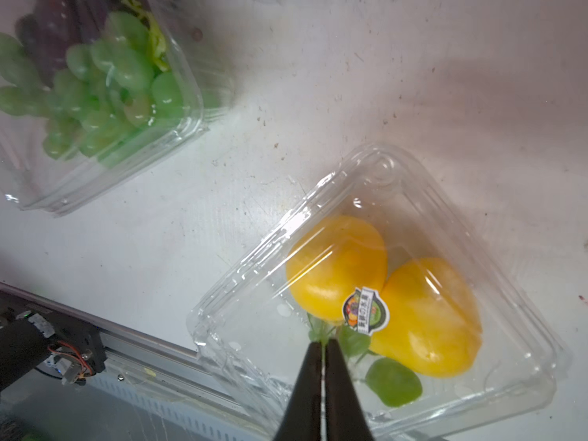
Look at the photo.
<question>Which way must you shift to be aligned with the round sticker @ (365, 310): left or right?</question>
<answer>Right!</answer>
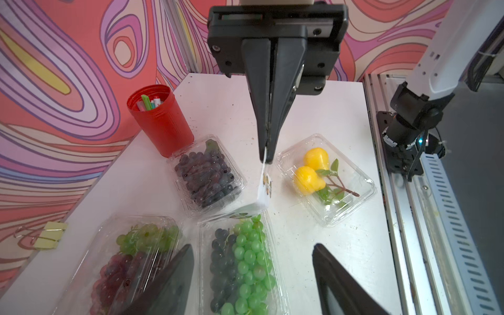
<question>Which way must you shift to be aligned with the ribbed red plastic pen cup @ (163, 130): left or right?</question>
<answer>Left!</answer>
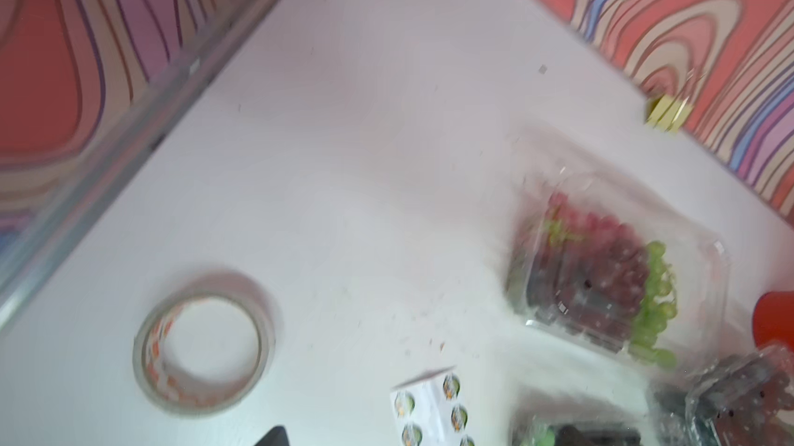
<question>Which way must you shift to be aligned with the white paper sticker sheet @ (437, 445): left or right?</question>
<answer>Right!</answer>
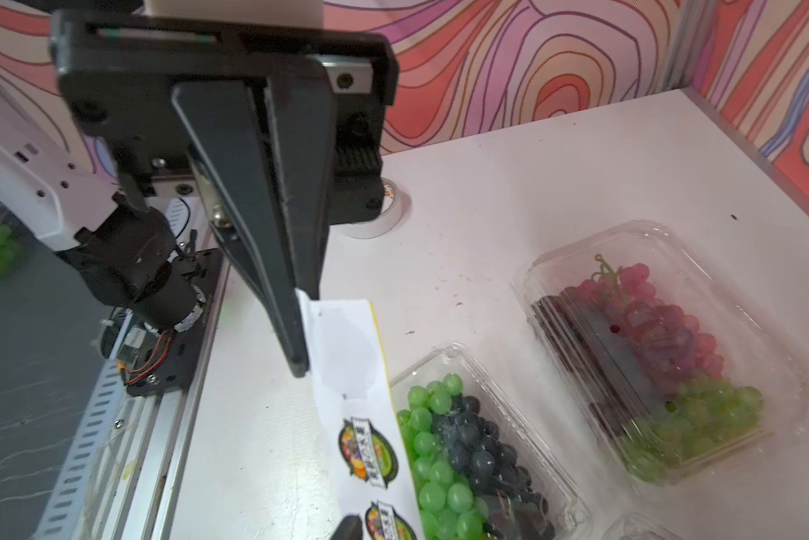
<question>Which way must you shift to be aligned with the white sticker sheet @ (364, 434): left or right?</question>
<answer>Left!</answer>
